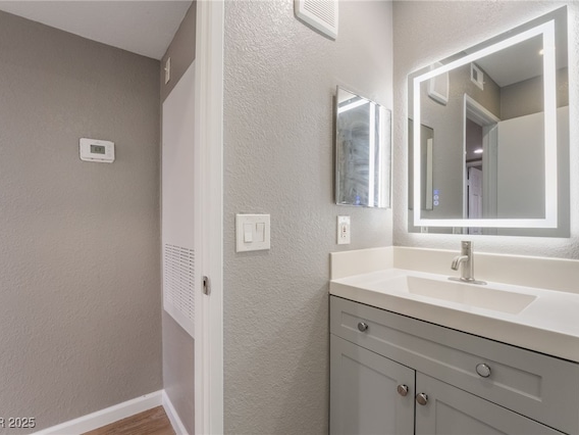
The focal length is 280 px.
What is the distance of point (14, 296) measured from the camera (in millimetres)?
1538

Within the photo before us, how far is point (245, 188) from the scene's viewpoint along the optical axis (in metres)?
0.95

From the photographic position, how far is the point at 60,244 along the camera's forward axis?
5.41 ft

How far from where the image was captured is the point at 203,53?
0.90 m

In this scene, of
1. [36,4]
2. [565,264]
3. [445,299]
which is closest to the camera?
[565,264]

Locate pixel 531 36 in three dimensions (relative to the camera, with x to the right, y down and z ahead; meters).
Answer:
(0.98, -0.73, 1.07)

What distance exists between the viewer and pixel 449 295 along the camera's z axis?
1.16m

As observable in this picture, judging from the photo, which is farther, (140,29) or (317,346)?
(140,29)

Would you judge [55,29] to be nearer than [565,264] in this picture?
No

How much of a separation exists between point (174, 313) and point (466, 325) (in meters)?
1.50

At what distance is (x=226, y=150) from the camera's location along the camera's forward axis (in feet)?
2.99

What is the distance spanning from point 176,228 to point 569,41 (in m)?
1.94

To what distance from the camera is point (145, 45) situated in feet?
5.87

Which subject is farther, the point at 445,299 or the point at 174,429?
the point at 174,429

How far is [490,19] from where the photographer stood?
47.1 inches

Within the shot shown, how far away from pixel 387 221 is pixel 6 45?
2216mm

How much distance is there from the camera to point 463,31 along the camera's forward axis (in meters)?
1.28

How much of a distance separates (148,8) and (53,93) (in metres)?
0.73

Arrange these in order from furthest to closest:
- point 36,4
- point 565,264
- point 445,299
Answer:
point 36,4 > point 445,299 > point 565,264

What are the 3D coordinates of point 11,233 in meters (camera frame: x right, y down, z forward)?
(-1.44, 0.08, 1.53)

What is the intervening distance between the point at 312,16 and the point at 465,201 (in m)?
1.05

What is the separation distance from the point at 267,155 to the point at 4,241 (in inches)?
59.7

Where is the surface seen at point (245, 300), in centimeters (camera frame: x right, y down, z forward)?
(-15, 28, 95)
